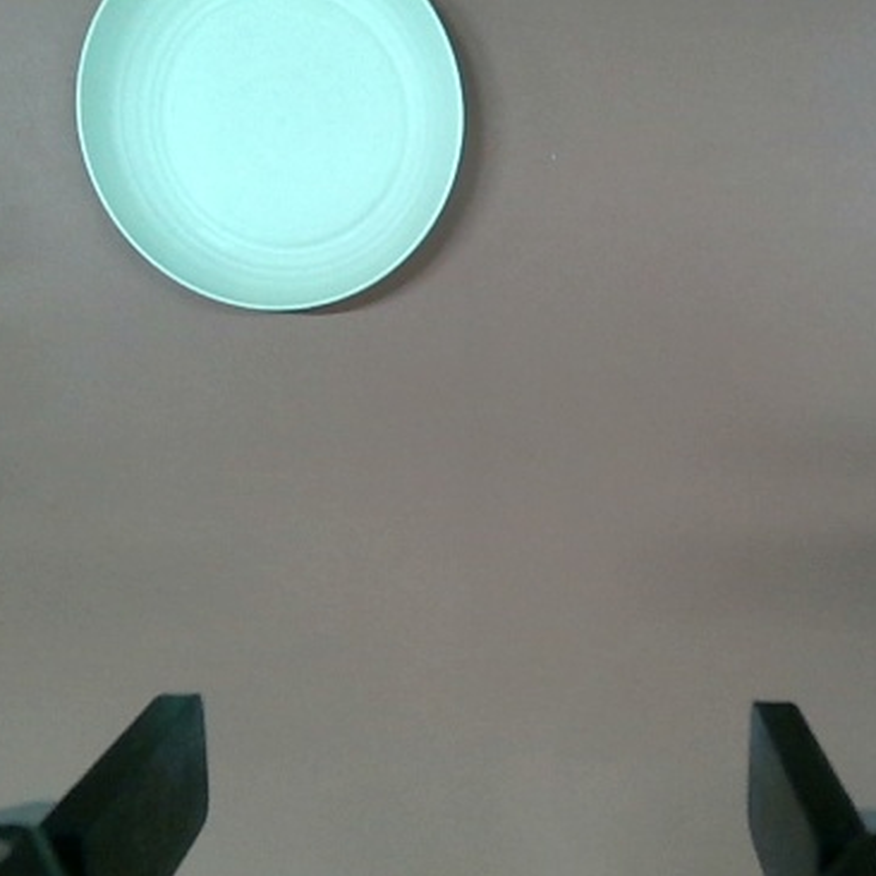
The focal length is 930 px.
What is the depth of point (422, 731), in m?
0.622
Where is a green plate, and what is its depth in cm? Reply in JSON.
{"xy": [271, 116], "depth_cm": 55.6}
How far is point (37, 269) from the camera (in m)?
0.579
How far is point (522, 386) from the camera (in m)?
0.583
